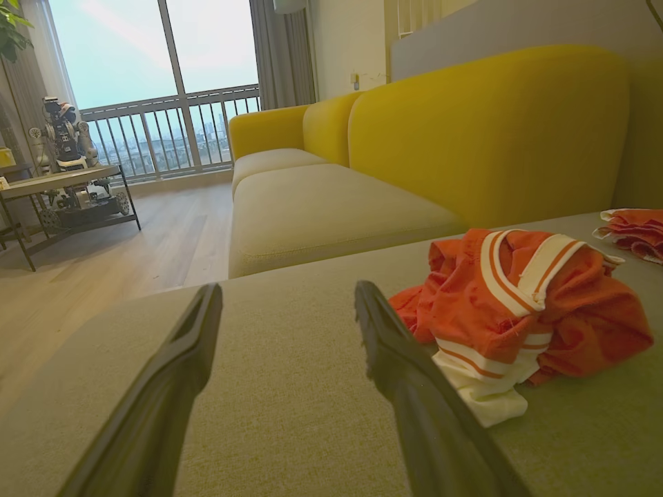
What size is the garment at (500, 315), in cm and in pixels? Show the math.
Real size ≈ 16.1 cm
Opposite edges: (438, 349), (611, 257)
Apparent size = √((611 − 438)² + (349 − 257)²) = 196 px
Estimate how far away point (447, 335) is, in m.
0.264
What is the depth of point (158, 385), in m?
0.069
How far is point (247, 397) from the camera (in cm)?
29.5
